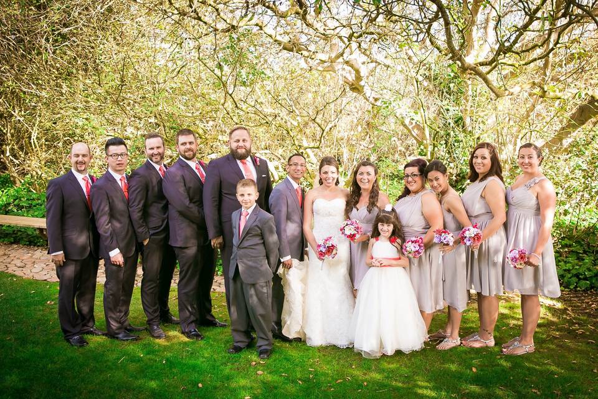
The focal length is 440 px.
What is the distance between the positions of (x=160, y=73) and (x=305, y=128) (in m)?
2.89

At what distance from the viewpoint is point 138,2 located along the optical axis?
772cm

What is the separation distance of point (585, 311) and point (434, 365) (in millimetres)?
3269

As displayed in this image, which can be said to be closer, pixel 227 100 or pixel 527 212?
pixel 527 212

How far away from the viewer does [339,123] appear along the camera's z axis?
8.61 m

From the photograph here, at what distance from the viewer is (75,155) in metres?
4.92

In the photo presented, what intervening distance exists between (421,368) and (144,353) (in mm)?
2947

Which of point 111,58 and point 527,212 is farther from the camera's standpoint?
point 111,58

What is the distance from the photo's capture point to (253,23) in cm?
705

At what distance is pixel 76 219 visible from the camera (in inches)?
192

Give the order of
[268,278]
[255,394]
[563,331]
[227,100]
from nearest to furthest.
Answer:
[255,394]
[268,278]
[563,331]
[227,100]

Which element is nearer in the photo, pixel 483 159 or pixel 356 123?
pixel 483 159

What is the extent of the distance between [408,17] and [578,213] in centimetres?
466

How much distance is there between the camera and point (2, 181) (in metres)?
14.0

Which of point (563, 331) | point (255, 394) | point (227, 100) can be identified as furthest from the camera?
point (227, 100)

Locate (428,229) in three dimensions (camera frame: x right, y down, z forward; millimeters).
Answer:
(1428, 334, 4883)

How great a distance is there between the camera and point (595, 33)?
7.56 m

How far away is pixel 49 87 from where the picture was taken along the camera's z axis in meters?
8.84

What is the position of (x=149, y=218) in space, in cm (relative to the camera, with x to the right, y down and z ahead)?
(-176, 22, 521)

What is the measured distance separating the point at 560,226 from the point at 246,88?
606 cm

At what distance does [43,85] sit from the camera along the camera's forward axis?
9.06 meters

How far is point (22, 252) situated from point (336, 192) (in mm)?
8025

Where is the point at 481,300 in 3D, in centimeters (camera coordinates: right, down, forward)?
(204, 113, 494)
